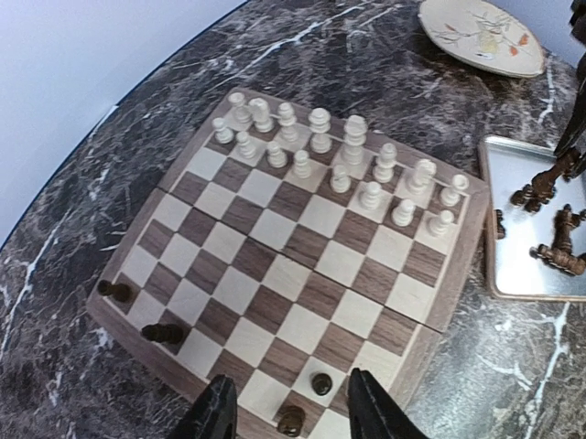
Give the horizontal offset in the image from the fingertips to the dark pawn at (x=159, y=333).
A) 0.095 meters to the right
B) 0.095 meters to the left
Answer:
B) 0.095 meters to the left
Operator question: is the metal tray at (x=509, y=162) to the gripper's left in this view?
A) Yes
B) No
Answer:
B) No
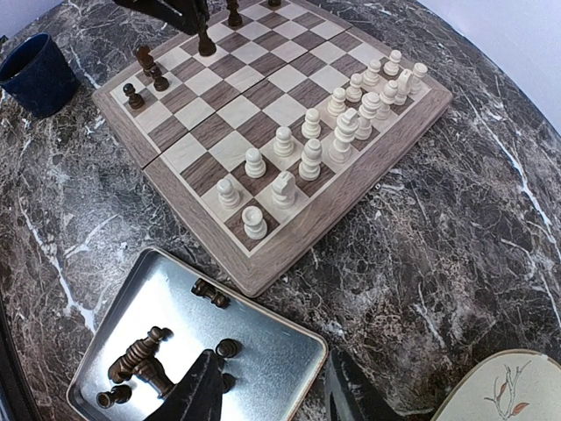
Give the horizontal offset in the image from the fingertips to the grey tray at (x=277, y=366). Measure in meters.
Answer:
0.003 meters to the right.
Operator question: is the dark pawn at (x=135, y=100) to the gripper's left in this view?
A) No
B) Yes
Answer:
B) Yes
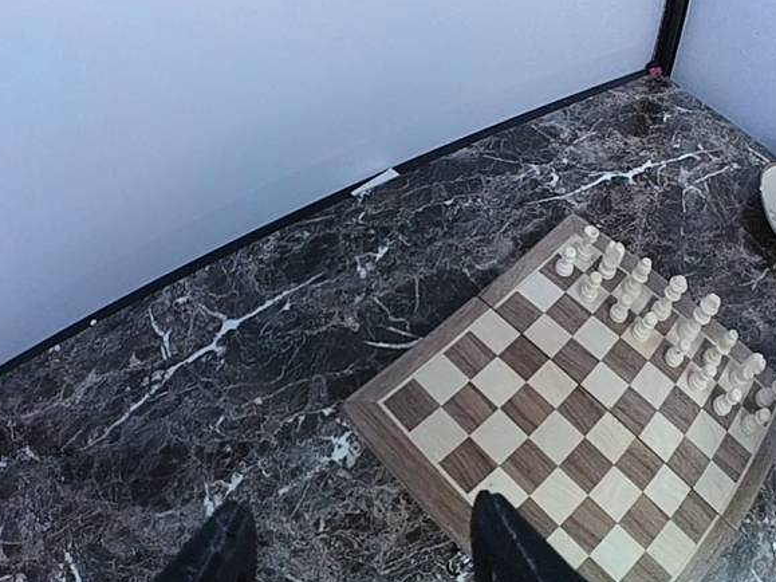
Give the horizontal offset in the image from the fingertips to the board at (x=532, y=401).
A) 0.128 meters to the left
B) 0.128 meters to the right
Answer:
B) 0.128 meters to the right
